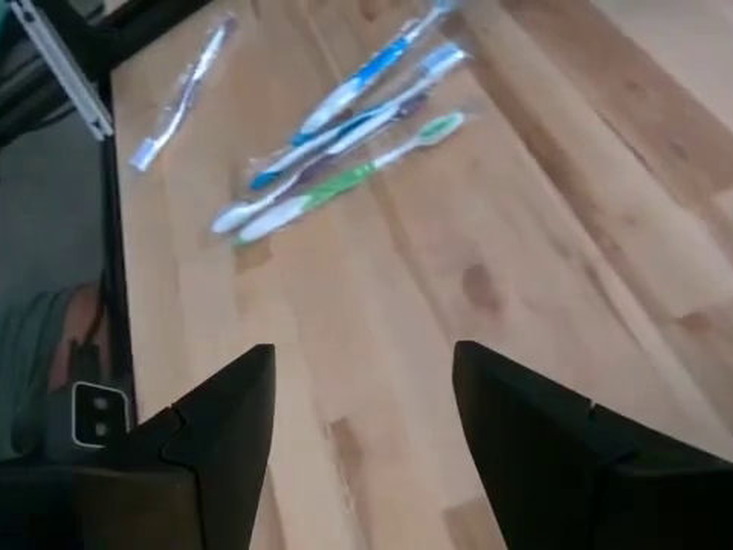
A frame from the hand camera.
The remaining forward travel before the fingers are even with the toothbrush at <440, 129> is 25.4 centimetres.
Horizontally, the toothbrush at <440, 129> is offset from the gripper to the right.
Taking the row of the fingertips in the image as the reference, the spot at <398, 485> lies below it.
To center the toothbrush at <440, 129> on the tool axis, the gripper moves 6.7 centimetres to the right and 3.0 centimetres up.
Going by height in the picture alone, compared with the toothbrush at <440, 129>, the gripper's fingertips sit lower.
